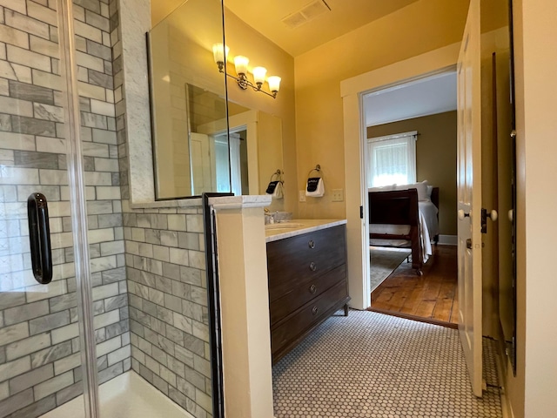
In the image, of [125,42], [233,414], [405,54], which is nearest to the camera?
[233,414]

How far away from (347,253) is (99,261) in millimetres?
1831

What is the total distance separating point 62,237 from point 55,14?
109cm

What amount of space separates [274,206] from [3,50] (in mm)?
1842

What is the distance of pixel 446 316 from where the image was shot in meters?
2.14

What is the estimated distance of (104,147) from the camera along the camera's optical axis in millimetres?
1441

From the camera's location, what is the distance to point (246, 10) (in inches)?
78.4

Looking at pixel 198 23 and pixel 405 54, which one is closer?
pixel 198 23

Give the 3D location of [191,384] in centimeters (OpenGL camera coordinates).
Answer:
(-39, -80, -118)

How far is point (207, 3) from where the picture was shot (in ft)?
4.86

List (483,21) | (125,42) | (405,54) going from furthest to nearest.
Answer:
(405,54) → (483,21) → (125,42)

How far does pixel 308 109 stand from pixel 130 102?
5.40 feet

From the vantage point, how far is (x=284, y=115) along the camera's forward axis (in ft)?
8.24

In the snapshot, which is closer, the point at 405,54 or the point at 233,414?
the point at 233,414

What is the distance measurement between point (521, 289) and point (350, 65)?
209 cm

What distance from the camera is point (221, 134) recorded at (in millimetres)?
1682

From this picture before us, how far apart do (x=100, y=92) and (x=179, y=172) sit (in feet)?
1.92

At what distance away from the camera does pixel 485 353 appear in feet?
5.43

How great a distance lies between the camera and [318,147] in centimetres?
252

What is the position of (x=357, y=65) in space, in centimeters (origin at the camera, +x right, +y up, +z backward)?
(68, 124, -225)

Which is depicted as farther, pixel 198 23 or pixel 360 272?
pixel 360 272

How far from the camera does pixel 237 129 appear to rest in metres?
2.09

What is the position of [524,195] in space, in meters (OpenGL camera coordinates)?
(0.81, 0.04, -0.86)
